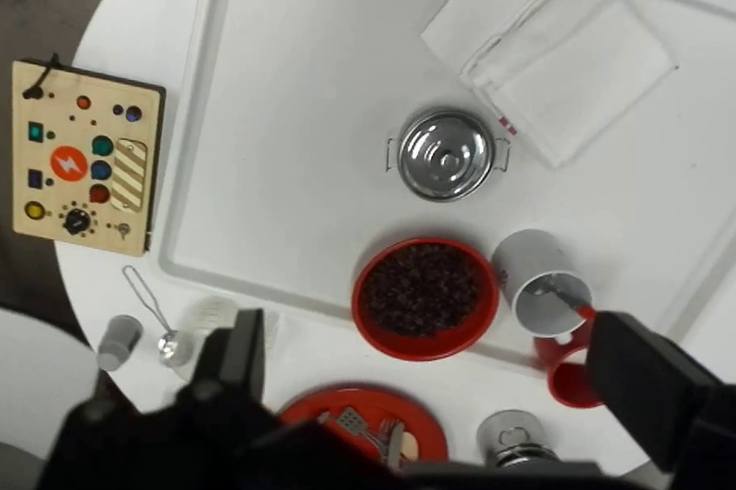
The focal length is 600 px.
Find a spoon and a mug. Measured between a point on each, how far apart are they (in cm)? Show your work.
Spoon: pixel (563, 296), depth ≈ 64.9 cm
Mug: pixel (523, 253), depth ≈ 64.9 cm
Gap across the image ≈ 6.4 cm
Depth gap = 64.9 - 64.9 = 0.0 cm
Total distance = √(gap across the image² + depth gap²) = √(6.4² + 0.0²) = 6.4 cm
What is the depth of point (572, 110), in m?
0.590
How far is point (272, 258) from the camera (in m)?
0.720
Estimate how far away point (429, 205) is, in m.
0.674
